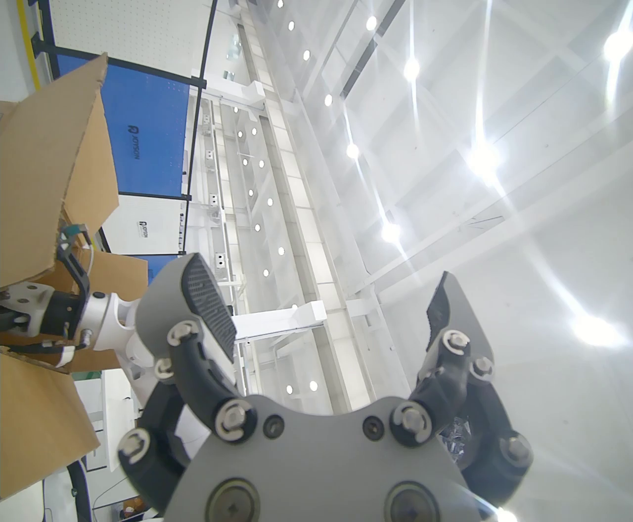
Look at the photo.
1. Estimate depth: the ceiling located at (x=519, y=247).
about 2.50 metres
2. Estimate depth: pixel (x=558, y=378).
about 2.28 metres
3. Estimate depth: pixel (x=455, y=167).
about 3.04 metres
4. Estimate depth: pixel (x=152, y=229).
about 3.24 metres
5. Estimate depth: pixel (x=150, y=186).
about 2.62 metres
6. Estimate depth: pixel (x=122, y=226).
about 3.03 metres
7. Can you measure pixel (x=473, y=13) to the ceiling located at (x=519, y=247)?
about 2.70 metres
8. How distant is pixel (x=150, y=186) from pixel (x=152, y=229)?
about 0.85 metres
